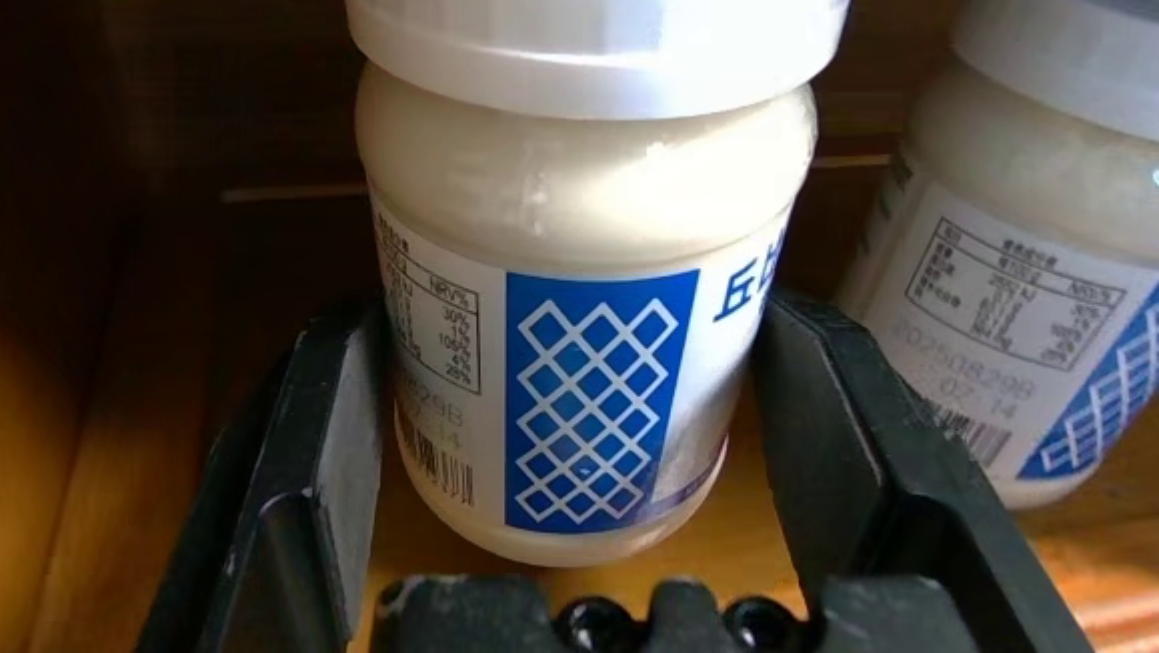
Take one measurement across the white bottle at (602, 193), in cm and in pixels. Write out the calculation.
Real size ~ 4.5 cm
Opposite edges: (375, 210), (800, 179)
Size in the image = sqrt((800 - 375)**2 + (210 - 179)**2) = 426 px
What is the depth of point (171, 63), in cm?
19.4
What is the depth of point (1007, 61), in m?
0.108
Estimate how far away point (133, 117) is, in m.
0.199
